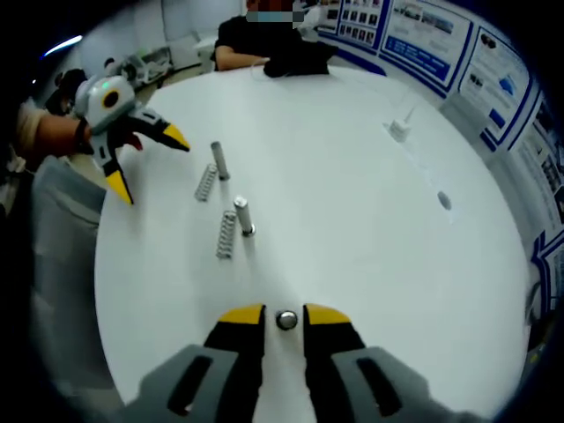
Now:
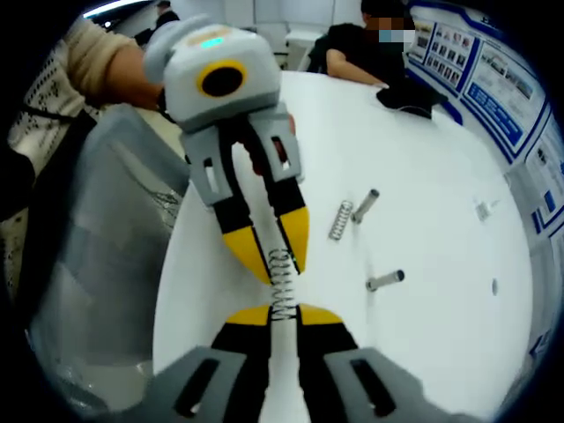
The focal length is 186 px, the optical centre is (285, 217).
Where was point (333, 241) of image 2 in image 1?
[203, 202]
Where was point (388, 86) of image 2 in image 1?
[268, 59]
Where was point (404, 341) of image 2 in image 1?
[314, 283]
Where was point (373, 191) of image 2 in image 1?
[214, 144]
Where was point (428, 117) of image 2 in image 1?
[325, 73]
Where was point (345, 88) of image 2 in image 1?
[232, 76]
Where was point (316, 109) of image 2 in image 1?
[199, 104]
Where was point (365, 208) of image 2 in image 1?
[217, 162]
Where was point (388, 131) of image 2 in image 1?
[268, 97]
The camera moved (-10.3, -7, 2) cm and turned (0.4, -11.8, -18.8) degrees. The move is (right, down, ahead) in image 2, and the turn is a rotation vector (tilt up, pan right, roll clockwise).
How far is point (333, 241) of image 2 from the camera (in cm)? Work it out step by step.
In image 1: (203, 202)
Lens distortion: too large to triangulate
Depth by eye ≈ 21.2 cm
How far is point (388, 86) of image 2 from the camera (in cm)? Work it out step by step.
In image 1: (268, 59)
Lens distortion: too large to triangulate
Depth by eye ≈ 36.1 cm
